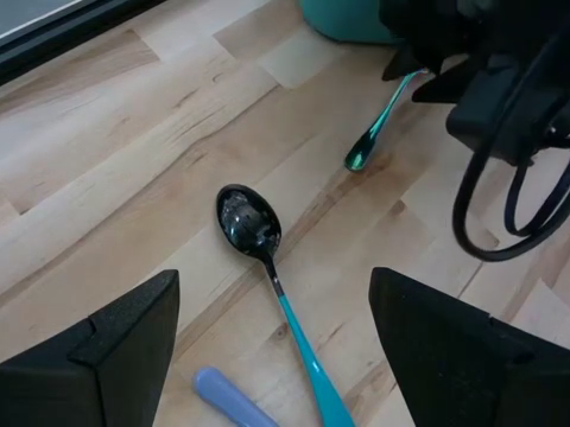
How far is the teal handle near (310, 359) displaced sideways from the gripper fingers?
Right: 3.7 centimeters
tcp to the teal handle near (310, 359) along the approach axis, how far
11.5 centimeters
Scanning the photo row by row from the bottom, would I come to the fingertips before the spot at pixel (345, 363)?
No
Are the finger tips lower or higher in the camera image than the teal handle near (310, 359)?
Higher
